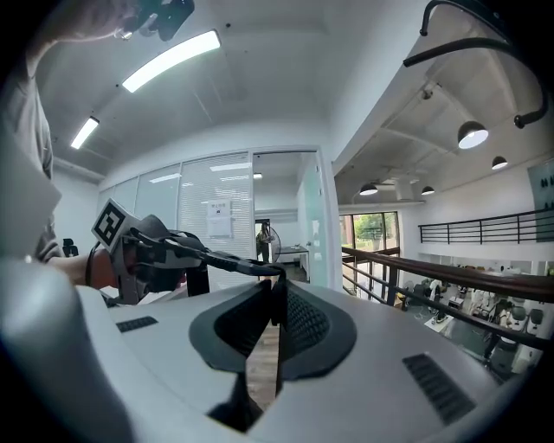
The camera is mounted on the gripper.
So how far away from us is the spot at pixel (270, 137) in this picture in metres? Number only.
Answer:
1.63
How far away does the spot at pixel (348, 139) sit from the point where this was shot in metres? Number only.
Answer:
1.14
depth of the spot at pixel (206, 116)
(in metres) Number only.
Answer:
1.60
